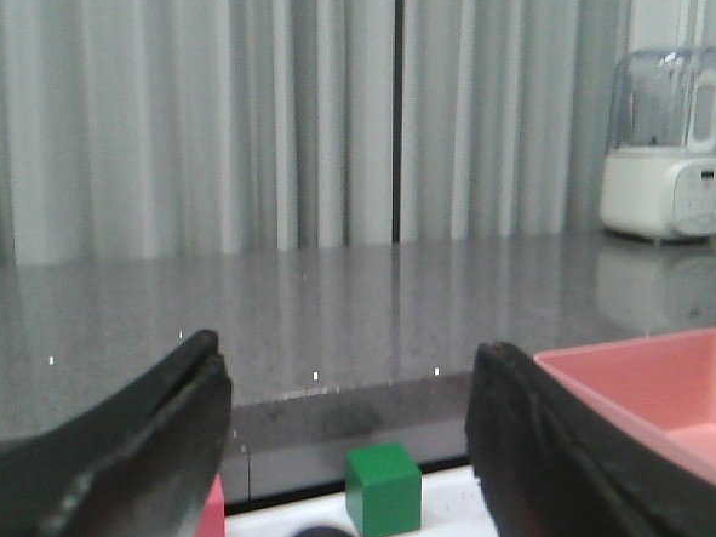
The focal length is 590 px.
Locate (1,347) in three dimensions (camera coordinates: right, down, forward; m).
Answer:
(-0.359, 0.079, 0.611)

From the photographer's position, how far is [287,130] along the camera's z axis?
109.6cm

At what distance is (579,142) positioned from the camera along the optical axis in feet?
4.369

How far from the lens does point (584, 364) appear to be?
1.873 feet

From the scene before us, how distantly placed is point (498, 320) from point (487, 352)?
61.2 cm

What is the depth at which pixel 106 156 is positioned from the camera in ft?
3.405

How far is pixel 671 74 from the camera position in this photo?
3.872 ft

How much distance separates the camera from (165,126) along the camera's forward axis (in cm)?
104.2

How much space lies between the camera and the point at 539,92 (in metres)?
1.277

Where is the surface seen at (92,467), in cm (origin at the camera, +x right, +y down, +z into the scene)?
(-3.1, 2.3, 7.0)

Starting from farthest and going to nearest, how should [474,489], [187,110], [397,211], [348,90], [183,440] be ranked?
1. [397,211]
2. [348,90]
3. [187,110]
4. [474,489]
5. [183,440]

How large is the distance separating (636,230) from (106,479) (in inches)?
49.54

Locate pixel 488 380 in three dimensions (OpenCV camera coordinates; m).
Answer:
(0.024, 0.020, 0.108)

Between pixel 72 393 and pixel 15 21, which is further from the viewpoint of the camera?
pixel 15 21

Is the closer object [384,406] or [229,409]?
[229,409]

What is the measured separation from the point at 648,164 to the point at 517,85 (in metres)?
0.302

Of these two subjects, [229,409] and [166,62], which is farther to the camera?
[166,62]

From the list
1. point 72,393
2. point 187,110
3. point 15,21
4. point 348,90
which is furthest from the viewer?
point 348,90

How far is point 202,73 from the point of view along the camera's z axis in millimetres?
1050

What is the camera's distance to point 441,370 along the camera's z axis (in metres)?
0.551

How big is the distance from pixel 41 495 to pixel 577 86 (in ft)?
4.629

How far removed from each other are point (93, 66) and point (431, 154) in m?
0.648
